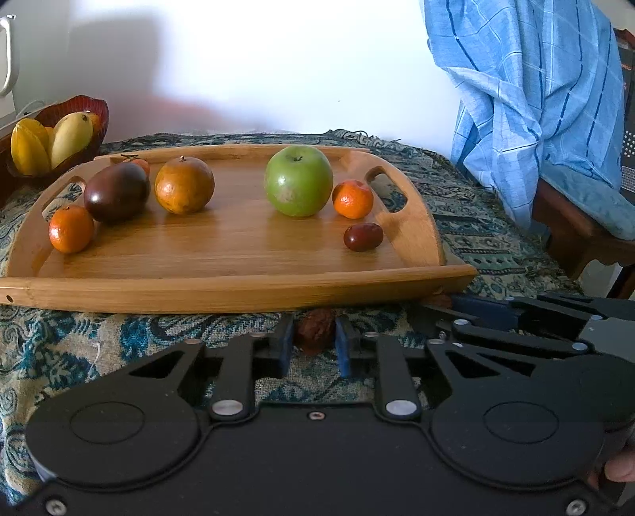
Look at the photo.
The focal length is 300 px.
The depth of the wrinkled date at (316, 332) is 14.3 cm.
The depth of the mandarin at (352, 199) is 24.5 cm.
The depth of the wooden tray at (238, 292) is 15.8 cm.
The depth of the smooth red date at (363, 237) is 21.6 cm.
The depth of the dark purple fruit at (116, 191) is 20.2 cm.
The depth of the green apple at (299, 181) is 22.4 cm.
The z-distance from the camera to the spot at pixel (330, 77) is 56.5 cm.
